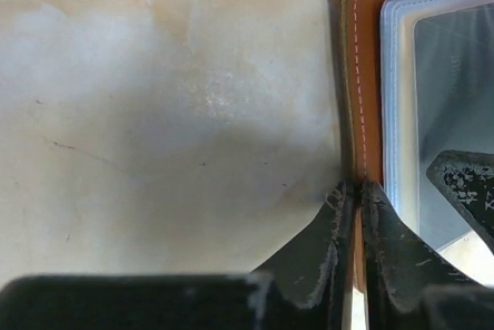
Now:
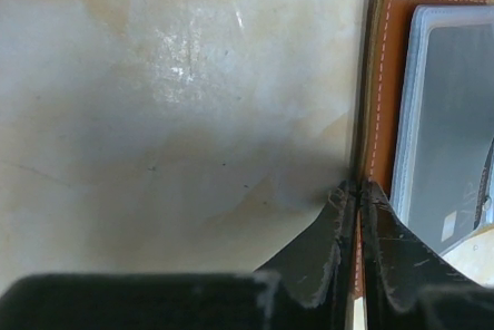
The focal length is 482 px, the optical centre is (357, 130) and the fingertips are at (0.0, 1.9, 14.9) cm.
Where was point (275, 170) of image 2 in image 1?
[311, 170]
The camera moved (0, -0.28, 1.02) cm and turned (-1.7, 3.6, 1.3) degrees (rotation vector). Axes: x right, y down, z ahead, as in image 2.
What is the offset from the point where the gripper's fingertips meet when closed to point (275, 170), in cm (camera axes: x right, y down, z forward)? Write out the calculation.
Same point in image 1: (311, 170)
Lens distortion: small
With the camera's turn undone = (311, 170) rotated by (1.7, -3.6, -1.3) degrees = (281, 157)
Shift in y = 157 - 170 = -13 px
Pixels from centre = 157 - 130 = 27 px
Depth = (focal length · move down - pixels from centre · move ahead) / shift = (482 · (-0.28) - 27 · 1.02) / (-13) = (-134.96 - 27.54) / (-13) = -162.5 / (-13) = 12.5 cm
Right of the camera = (x - centre x) · depth / focal length = (275 - 357) · 12.5 / 482 = -2.1 cm
Down from the camera = (y - centre y) · depth / focal length = (170 - 130) · 12.5 / 482 = 1.0 cm
From the fingertips = (right, down, depth) - fingertips = (-2.1, 1.0, 12.5) - (0.0, 1.9, 14.9) = (-2.1, -0.9, -2.4) cm
Is that point where the fingertips would close? no
